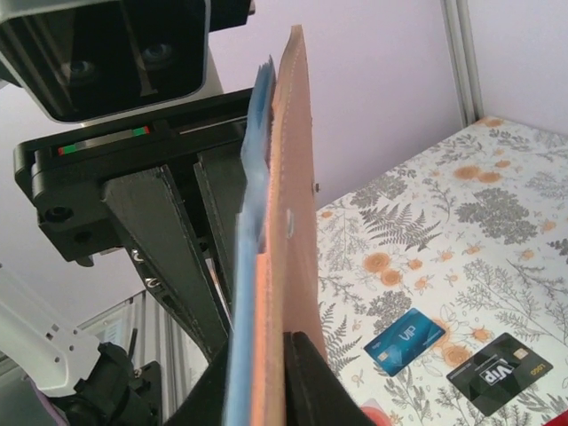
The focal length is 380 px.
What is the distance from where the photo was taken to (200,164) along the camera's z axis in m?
0.12

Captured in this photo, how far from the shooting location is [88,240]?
0.14 m

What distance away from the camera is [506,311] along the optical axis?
44.6 centimetres

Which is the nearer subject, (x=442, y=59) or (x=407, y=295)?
(x=407, y=295)

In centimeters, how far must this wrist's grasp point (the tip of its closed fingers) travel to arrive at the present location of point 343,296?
47.8

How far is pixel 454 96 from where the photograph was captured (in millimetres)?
789

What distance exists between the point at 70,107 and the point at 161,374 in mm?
577

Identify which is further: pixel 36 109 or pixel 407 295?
pixel 36 109

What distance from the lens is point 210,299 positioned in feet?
0.36

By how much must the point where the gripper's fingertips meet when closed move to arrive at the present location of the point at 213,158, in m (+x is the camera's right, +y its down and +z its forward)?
(-0.020, -0.052, 0.026)

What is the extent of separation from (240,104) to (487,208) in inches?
21.65

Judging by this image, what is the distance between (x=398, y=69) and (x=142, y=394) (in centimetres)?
70.2

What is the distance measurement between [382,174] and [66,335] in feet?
1.98

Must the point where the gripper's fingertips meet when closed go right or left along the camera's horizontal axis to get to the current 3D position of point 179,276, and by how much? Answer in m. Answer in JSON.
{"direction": "left", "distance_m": 0.028}

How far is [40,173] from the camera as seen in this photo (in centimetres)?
11.3

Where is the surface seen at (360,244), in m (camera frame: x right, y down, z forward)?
(0.124, 0.052, 0.631)

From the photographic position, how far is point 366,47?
27.13 inches

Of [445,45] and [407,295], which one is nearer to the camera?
[407,295]

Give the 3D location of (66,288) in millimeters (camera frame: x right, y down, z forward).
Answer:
(-427, 149, 720)

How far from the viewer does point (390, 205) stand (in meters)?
0.68

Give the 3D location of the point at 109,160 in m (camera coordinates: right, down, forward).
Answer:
(-0.055, -0.017, 0.117)

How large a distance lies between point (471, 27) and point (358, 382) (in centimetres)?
64.5

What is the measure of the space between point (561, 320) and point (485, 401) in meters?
0.12

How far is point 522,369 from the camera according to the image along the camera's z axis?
392 mm

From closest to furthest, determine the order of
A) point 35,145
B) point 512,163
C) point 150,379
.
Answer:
point 35,145 → point 150,379 → point 512,163

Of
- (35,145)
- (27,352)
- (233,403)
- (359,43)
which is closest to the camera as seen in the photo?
(233,403)

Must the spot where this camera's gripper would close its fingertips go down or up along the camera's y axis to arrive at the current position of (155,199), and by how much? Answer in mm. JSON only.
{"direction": "up", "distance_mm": 39}
